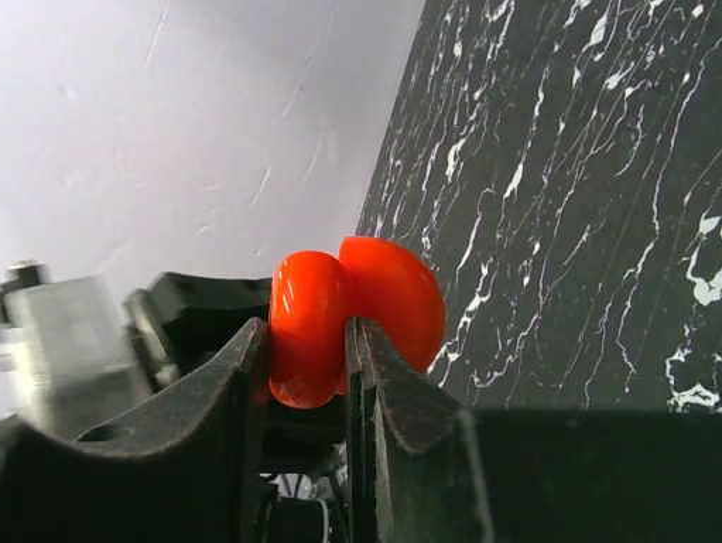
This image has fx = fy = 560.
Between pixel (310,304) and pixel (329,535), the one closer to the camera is pixel (310,304).
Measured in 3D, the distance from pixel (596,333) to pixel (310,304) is 8 in.
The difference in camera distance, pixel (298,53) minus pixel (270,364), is 24 in.
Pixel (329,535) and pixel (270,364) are 19 in apart.
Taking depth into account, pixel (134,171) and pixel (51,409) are 26 in apart.
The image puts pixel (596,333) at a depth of 12 in.
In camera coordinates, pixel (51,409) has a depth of 6 in.
